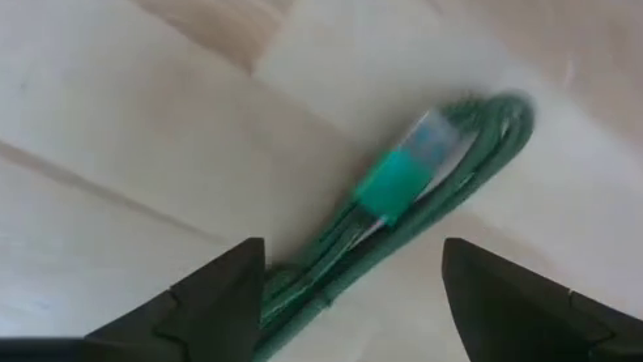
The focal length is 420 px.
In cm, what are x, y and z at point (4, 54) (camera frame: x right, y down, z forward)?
(-7.1, -2.9, 9.4)

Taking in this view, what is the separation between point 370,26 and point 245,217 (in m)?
0.062

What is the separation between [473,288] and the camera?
90 millimetres

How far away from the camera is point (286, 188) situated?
0.394 ft

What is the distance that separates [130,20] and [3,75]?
1.23 inches

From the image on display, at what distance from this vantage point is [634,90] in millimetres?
134

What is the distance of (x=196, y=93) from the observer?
0.348ft

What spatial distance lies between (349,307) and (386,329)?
1.7 centimetres

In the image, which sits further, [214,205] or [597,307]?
[214,205]

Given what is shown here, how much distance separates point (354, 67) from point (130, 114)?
58mm

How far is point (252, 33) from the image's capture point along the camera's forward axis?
0.104 metres

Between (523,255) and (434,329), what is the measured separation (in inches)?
1.59

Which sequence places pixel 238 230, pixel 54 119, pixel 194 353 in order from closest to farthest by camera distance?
pixel 194 353
pixel 54 119
pixel 238 230

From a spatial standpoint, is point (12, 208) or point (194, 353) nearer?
point (194, 353)

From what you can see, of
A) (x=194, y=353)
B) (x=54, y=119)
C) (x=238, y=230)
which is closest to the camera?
(x=194, y=353)

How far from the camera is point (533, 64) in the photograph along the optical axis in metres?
0.124

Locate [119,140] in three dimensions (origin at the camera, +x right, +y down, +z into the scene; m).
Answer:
(-0.051, -0.010, 0.106)

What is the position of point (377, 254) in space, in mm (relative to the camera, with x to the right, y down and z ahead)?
(17, 22, 129)

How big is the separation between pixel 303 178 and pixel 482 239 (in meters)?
0.066

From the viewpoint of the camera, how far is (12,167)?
0.102 metres

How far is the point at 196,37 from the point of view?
0.102 metres

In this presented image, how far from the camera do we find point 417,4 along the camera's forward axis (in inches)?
4.35
